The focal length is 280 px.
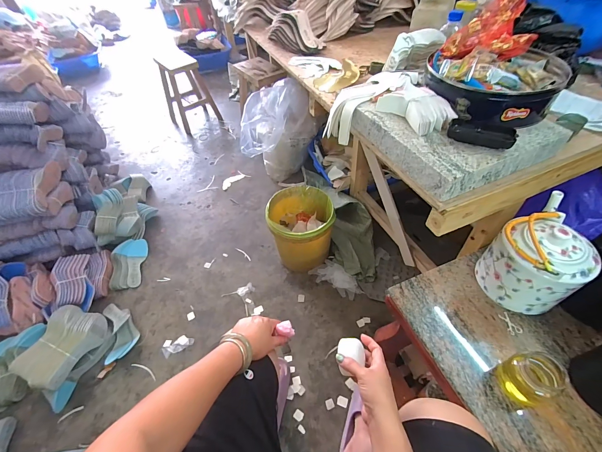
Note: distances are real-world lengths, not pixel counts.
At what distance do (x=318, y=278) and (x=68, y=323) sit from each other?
93.8cm

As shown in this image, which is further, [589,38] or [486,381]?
[589,38]

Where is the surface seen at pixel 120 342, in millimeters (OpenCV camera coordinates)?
(-683, 443, 1057)

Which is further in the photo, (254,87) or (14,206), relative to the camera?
(254,87)

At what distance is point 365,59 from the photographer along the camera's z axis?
0.976 metres

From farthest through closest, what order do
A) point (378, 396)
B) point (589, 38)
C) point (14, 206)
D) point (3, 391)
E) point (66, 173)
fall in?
1. point (66, 173)
2. point (14, 206)
3. point (3, 391)
4. point (589, 38)
5. point (378, 396)

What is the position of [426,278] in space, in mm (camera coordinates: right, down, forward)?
(298, 124, 664)

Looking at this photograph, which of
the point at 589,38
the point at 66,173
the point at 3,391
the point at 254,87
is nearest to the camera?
the point at 589,38

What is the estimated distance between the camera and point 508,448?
0.456 metres

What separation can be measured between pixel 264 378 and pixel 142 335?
2.614 feet

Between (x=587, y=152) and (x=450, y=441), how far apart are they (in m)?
0.639

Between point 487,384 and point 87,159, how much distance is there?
190.4cm

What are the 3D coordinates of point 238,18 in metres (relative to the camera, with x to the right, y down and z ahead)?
(-0.302, -1.013, 1.358)

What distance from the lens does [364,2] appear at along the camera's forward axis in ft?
3.756

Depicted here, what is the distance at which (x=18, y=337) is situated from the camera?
1032 mm

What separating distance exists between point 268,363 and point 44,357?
89.5 centimetres

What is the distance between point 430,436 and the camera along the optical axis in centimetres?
44.7

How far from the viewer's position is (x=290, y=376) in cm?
96.4

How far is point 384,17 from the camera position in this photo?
117.9 centimetres

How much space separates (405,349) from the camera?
2.863 feet

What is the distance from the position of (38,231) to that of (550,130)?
5.691 feet

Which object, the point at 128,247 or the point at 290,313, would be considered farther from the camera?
the point at 128,247

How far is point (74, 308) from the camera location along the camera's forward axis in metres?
1.081
